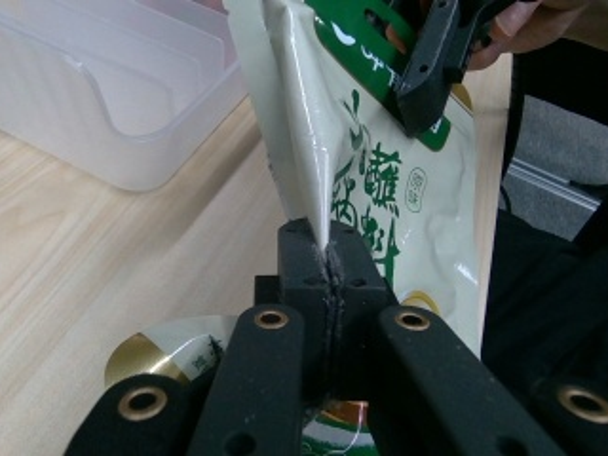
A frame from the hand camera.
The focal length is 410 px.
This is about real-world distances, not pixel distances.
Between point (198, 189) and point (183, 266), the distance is 5.5 centimetres.
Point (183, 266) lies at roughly 21.5 centimetres from the camera.
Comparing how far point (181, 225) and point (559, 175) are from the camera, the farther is point (559, 175).
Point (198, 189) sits 24.8 centimetres from the camera.
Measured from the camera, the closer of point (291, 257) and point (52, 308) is point (291, 257).
